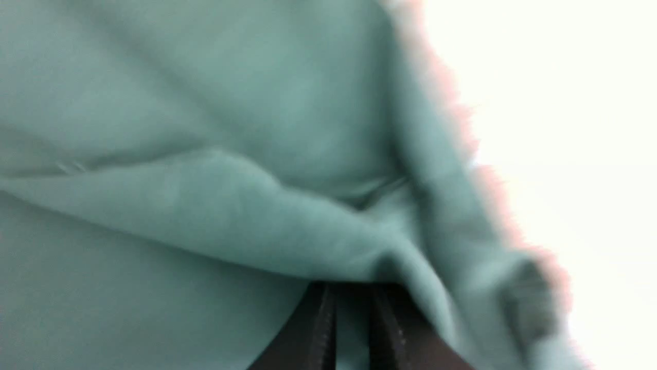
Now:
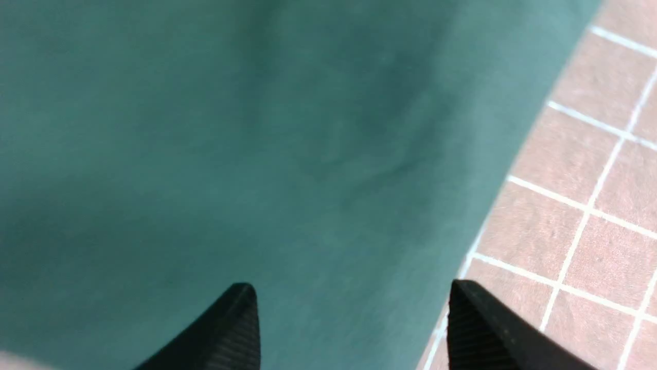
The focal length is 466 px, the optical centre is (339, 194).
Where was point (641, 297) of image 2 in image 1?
out of view
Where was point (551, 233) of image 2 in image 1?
out of view
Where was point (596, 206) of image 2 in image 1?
out of view
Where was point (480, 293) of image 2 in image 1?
on the gripper
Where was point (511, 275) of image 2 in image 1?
out of view
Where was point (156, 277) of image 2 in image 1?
out of view
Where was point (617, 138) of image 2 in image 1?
out of view
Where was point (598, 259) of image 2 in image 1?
out of view
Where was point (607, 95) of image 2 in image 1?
out of view
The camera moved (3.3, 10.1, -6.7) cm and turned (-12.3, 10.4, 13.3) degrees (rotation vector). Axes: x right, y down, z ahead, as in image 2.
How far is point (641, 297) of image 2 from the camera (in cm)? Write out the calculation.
In image 1: out of view, so can't triangulate
Depth by eye ≈ 23.0 cm
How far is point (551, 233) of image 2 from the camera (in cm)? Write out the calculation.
In image 1: out of view, so can't triangulate
Depth by eye ≈ 22.2 cm
